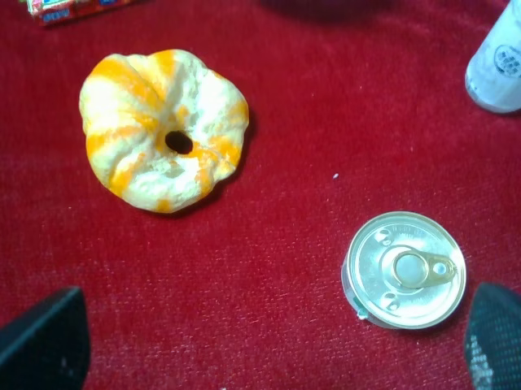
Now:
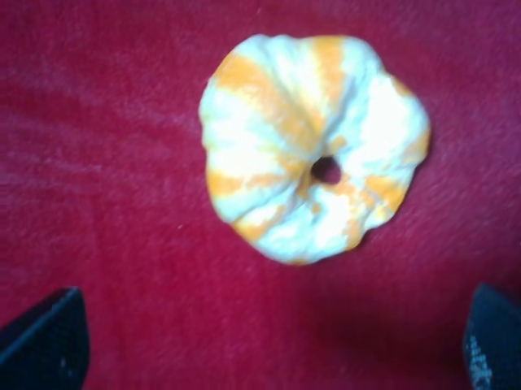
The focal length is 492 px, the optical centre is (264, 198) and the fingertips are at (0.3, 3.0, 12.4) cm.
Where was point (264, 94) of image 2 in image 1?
[119, 72]
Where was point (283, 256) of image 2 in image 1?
[150, 197]
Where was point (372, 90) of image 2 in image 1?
[199, 76]
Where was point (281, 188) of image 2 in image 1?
[140, 138]
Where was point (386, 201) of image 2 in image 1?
[227, 157]
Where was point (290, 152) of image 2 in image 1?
[143, 110]
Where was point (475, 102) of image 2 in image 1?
[280, 95]
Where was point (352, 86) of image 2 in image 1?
[182, 68]
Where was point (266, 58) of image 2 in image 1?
[121, 57]
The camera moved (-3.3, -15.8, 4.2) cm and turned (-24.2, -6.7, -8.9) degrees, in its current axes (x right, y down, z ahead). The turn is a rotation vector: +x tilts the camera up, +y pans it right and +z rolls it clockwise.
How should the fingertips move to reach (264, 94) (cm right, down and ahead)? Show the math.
In image 1: (119, 72)
Lens distortion: small
Without the rotation = (119, 72) rotated by (24.2, 6.7, 8.9) degrees = (197, -209)
Parallax in y = -209 - 94 = -303 px
Pixels from centre = -209 - 198 = -407 px
Depth = (focal length · move down - pixels from centre · move ahead) / parallax = (492 · (-15.8) - (-407) · 4.2) / (-303) = (-7773.6 - (-1709.4)) / (-303) = -6064.2 / (-303) = 20.0 cm
Right of the camera = (x - centre x) · depth / focal length = (264 - 264) · 20.0 / 492 = 0.0 cm
Down from the camera = (y - centre y) · depth / focal length = (94 - 198) · 20.0 / 492 = -4.2 cm
Offset = (right, down, depth) - fingertips = (0.0, -4.2, 20.0) - (0.3, 3.0, 12.4) = (-0.3, -7.2, 7.6) cm
Between the fingers? no
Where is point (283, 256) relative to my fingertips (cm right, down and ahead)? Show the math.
In image 1: (150, 197)
Lens distortion: small
Without the rotation = (150, 197) rotated by (24.2, 6.7, 8.9) degrees = (220, -37)
Parallax in y = -37 - 256 = -293 px
Pixels from centre = -37 - 198 = -235 px
Depth = (focal length · move down - pixels from centre · move ahead) / parallax = (492 · (-15.8) - (-235) · 4.2) / (-293) = (-7773.6 - (-987)) / (-293) = -6786.6 / (-293) = 23.2 cm
Right of the camera = (x - centre x) · depth / focal length = (283 - 264) · 23.2 / 492 = 0.9 cm
Down from the camera = (y - centre y) · depth / focal length = (256 - 198) · 23.2 / 492 = 2.7 cm
Offset = (right, down, depth) - fingertips = (0.9, 2.7, 23.2) - (0.3, 3.0, 12.4) = (0.6, -0.3, 10.8) cm
Between the fingers? no
